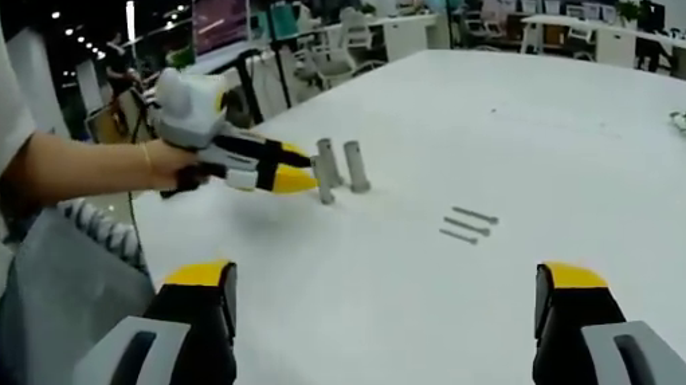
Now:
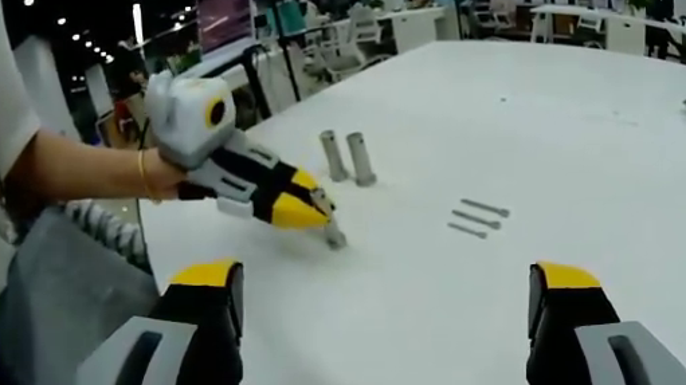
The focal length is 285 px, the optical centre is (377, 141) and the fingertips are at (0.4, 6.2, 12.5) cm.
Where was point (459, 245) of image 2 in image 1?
[450, 251]
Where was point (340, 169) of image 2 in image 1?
[335, 176]
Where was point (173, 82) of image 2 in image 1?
[182, 75]
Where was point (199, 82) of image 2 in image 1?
[205, 77]
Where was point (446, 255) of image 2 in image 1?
[439, 259]
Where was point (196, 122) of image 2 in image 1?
[208, 108]
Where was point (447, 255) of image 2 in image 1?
[440, 259]
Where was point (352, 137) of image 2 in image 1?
[348, 145]
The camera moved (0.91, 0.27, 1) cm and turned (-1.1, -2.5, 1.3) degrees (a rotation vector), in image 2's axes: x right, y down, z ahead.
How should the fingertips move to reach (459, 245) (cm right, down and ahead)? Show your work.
In image 1: (450, 251)
Lens distortion: small
With the camera's turn undone = (450, 251) rotated by (1.1, 2.5, -1.3) degrees = (465, 244)
Shift in x = 465 - 459 = 6 px, too small to triangulate
Depth by eye: about 23.7 cm
Right of the camera: about 7.4 cm
Down from the camera: about 9.3 cm
From the fingertips = (right, down, depth) - fingertips = (7.4, 9.3, 23.7) - (0.4, 6.2, 12.5) = (7.0, 3.1, 11.2) cm
Between the fingers? no
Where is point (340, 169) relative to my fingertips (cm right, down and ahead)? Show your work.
In image 1: (335, 176)
Lens distortion: small
With the camera's turn undone = (335, 176) rotated by (1.1, 2.5, -1.3) degrees = (348, 171)
Shift in x = 348 - 340 = 8 px, too small to triangulate
Depth by eye: about 36.6 cm
Right of the camera = (x - centre x) * depth / focal length = (340 - 377) * 36.6 / 285 = -4.8 cm
Down from the camera = (y - centre y) * depth / focal length = (169 - 141) * 36.6 / 285 = 3.6 cm
From the fingertips = (right, down, depth) - fingertips = (-4.8, 3.6, 36.6) - (0.4, 6.2, 12.5) = (-5.2, -2.6, 24.1) cm
Between the fingers? no
